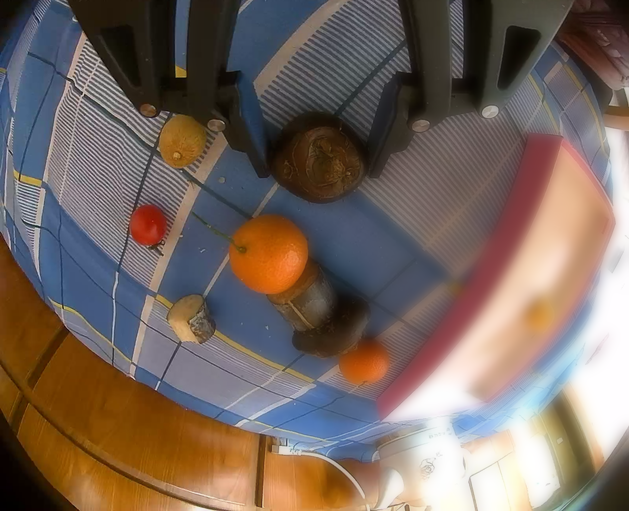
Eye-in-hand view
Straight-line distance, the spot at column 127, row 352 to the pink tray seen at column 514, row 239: 39.2 centimeters.
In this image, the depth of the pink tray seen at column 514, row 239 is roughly 11.4 centimeters.
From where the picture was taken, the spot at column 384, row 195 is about 13.1 centimeters away.
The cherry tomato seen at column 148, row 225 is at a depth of 11.9 centimeters.
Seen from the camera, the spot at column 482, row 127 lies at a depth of 10.9 centimeters.
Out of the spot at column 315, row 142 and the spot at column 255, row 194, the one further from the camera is the spot at column 255, row 194.
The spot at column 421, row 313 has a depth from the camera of 17.1 centimeters.
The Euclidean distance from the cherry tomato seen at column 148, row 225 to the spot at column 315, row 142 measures 10.9 centimeters.
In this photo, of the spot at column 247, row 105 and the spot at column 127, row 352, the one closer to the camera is the spot at column 247, row 105.
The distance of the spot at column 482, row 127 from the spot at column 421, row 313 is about 14.0 centimeters.
